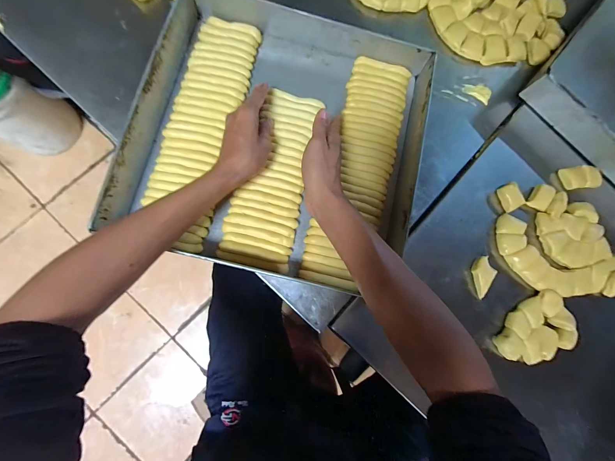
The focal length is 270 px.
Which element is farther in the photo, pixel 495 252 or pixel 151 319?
pixel 151 319

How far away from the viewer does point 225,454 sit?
451 mm

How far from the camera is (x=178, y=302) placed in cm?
120.2

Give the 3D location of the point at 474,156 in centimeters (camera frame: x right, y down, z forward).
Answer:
(30.0, -13.3, 48.3)

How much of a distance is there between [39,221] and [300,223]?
1401 mm

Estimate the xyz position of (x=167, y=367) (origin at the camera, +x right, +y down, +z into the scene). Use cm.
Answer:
(-60.0, 59.0, 116.3)

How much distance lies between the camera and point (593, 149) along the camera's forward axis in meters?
0.480

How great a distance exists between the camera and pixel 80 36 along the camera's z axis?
17.85 inches

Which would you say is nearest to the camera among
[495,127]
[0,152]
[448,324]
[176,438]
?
[448,324]

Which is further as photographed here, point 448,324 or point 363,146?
point 363,146

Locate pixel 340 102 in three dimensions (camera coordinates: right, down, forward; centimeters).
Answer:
(5.8, -22.1, 46.5)

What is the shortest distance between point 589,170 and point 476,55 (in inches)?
11.28

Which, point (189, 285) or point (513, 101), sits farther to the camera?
point (189, 285)

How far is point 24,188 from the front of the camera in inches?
45.27

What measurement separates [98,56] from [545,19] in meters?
0.806

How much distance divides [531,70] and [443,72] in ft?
0.588

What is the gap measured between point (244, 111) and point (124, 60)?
0.257m

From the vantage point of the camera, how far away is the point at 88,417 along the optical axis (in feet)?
3.509

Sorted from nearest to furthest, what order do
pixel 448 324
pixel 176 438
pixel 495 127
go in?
pixel 448 324, pixel 495 127, pixel 176 438

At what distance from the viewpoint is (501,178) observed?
1.559 feet

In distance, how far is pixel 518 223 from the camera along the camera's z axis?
448mm

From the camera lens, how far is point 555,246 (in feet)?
1.489

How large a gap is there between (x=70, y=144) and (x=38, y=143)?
5.05 inches
